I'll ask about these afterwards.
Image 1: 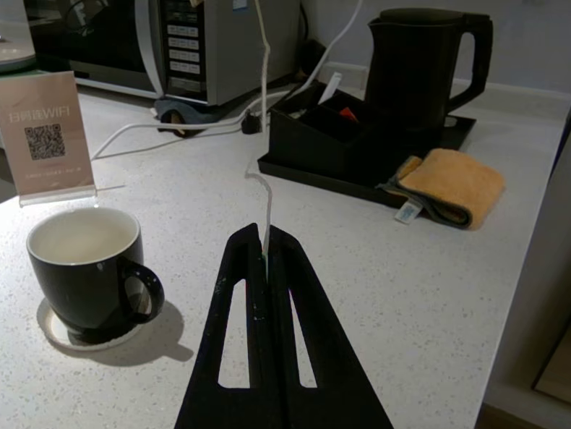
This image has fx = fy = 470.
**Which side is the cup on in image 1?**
Left.

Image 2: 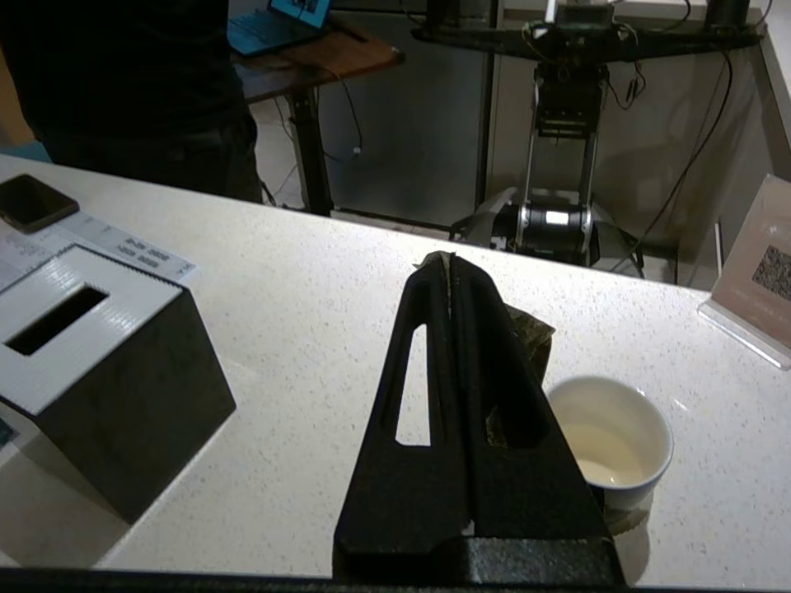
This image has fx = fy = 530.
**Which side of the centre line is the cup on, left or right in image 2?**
Right.

